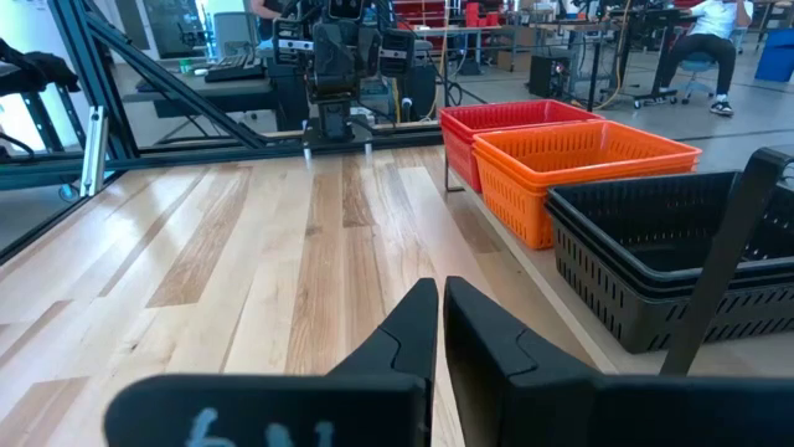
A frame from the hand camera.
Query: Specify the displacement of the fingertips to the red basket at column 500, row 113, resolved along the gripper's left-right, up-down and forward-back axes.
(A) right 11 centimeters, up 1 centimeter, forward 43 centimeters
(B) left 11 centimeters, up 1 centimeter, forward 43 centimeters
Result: (A)
